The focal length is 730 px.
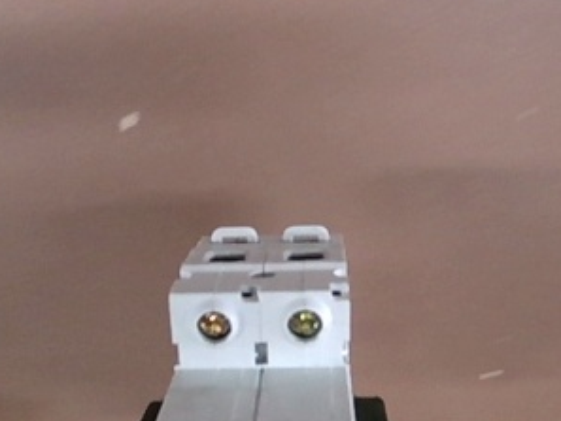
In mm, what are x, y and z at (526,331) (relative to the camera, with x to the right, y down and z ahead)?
(89, 44, 264)

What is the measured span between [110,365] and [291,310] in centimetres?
14.7

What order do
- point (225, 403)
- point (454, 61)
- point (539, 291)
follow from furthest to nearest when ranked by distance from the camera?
1. point (539, 291)
2. point (454, 61)
3. point (225, 403)

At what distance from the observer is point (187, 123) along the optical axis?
247mm

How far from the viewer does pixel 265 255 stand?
171mm

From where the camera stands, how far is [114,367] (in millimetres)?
276

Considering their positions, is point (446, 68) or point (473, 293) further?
point (473, 293)

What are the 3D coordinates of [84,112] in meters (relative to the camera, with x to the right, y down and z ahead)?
(-0.066, -0.033, 0.247)

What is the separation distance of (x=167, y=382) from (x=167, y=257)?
5.0 cm

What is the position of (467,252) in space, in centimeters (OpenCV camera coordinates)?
(6.6, 1.4, 25.5)

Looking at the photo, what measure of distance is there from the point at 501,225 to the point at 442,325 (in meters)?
0.043

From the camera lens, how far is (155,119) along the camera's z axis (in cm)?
24.7

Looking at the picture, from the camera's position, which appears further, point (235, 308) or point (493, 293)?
point (493, 293)

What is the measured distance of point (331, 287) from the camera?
15.1 centimetres

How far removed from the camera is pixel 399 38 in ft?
0.767

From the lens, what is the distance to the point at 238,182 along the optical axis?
0.252 m

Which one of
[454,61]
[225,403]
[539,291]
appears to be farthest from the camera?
[539,291]

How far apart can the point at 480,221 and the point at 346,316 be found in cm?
11.7

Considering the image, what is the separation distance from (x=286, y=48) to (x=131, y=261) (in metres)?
0.093

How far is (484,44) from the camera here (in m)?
0.233

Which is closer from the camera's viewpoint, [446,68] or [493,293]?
[446,68]

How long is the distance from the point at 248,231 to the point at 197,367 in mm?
42

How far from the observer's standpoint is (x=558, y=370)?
10.56 inches
